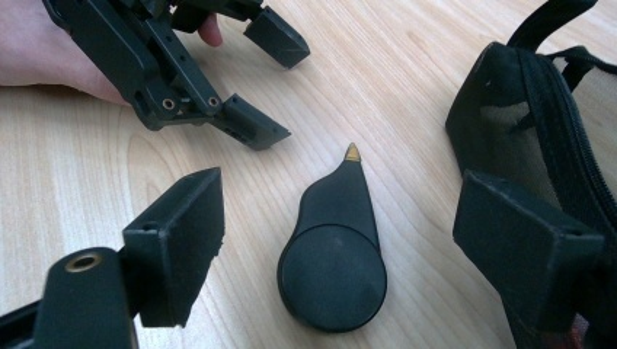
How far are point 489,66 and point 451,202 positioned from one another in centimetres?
7.4

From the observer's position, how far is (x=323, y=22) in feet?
0.87

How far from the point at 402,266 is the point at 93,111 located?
20.9 cm

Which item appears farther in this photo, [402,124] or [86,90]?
[402,124]

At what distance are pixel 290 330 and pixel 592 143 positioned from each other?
228mm

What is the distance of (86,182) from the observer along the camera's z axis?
175mm

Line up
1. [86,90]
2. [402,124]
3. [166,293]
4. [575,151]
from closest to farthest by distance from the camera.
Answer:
[166,293], [575,151], [86,90], [402,124]

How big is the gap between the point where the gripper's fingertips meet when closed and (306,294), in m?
0.05

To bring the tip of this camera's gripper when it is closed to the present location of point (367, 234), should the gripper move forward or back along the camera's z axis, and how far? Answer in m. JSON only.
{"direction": "forward", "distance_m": 0.039}

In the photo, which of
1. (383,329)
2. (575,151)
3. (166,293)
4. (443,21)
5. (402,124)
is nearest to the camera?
(166,293)

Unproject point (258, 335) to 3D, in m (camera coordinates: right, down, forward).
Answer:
(-0.022, 0.071, 0.140)

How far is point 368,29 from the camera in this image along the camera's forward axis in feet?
0.86

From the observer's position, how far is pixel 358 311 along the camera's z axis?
131 mm

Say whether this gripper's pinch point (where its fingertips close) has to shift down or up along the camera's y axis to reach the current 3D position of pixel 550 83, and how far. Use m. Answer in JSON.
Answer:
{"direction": "up", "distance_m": 0.042}

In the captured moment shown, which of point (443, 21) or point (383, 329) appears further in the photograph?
point (443, 21)

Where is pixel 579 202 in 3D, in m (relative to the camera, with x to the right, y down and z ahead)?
(0.084, 0.009, 0.097)

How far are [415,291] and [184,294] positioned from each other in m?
0.12

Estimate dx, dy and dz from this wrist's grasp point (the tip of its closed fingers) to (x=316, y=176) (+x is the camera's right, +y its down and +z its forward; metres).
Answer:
(-0.004, -0.005, 0.072)

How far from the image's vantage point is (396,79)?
0.759 ft

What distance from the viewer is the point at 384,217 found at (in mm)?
173

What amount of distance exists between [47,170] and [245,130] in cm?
11.5

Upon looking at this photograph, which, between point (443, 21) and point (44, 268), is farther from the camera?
point (443, 21)

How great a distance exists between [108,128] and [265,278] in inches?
5.38

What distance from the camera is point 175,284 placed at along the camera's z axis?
68mm

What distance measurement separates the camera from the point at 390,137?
0.20 meters

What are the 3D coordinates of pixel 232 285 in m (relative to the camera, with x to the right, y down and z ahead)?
(-0.036, 0.053, 0.150)

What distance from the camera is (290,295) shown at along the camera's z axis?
134 mm
